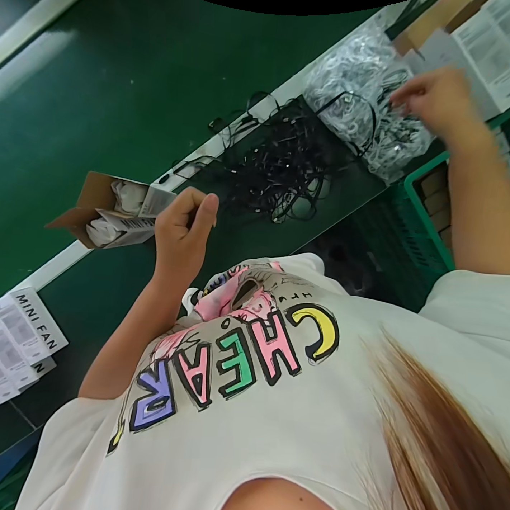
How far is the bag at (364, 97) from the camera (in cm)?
52.6
